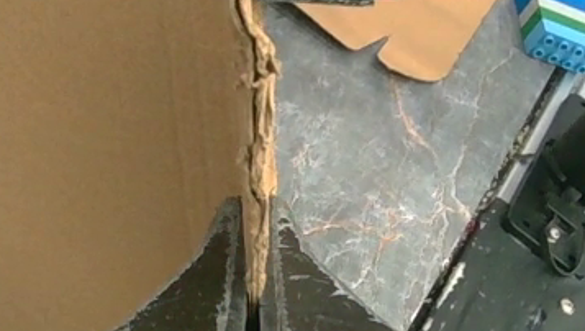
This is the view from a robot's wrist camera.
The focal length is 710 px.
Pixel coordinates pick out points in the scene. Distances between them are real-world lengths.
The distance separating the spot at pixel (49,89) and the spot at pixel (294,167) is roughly 33.6 cm.
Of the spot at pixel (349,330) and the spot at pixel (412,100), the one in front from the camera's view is the spot at pixel (349,330).
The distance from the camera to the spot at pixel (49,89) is 15.9 cm.
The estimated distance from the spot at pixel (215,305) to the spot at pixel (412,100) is 50.4 cm.
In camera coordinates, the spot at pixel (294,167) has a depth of 49.0 cm.
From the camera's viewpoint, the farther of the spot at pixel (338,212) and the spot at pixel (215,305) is the spot at pixel (338,212).
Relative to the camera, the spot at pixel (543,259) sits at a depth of 52.2 cm.
